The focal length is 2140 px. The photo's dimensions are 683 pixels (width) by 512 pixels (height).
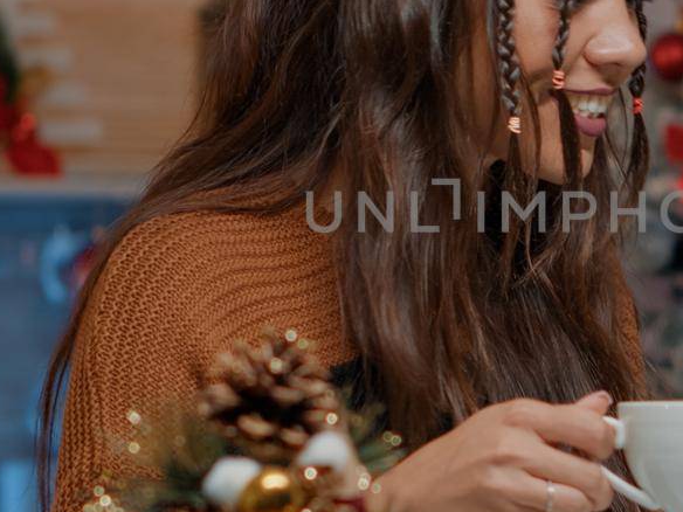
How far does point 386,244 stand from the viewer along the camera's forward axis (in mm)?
1313

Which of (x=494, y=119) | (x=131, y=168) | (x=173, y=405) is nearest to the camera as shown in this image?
(x=173, y=405)

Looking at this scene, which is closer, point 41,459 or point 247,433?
point 247,433

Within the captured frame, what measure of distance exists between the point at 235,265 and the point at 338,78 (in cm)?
16

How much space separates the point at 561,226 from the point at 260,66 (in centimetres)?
23

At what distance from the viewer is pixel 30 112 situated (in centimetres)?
358

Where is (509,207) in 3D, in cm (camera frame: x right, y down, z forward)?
(11, -3, 139)

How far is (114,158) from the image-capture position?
3608 mm

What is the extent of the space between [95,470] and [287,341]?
281 mm

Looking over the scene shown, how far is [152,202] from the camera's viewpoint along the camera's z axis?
133 centimetres

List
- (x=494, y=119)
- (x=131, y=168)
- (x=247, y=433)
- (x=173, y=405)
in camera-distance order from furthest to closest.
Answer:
(x=131, y=168) → (x=494, y=119) → (x=173, y=405) → (x=247, y=433)

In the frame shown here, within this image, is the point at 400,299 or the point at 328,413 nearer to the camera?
the point at 328,413

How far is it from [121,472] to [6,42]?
2.42m

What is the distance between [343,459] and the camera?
896 millimetres

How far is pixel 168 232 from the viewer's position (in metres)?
1.29

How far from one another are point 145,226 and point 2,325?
234cm

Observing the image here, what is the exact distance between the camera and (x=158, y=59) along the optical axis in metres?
3.61

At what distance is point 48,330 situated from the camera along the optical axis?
3.61 m

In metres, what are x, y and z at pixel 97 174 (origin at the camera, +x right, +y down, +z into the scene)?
(-0.38, -0.13, 3.43)

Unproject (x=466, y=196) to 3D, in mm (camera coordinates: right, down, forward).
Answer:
(77, -37, 1338)

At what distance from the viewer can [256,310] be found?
4.22 feet

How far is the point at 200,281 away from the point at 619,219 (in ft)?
1.26

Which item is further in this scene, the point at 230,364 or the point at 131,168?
the point at 131,168
